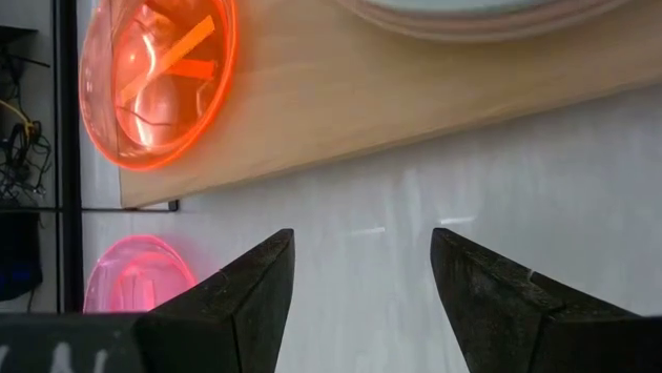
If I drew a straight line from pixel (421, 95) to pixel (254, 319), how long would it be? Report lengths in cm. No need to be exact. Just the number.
14

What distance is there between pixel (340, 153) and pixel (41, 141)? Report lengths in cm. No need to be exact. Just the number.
250

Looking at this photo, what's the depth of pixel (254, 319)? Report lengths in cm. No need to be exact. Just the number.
7

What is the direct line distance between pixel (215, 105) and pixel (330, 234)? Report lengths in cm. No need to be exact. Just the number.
11

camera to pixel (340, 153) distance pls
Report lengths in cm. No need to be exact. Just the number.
19

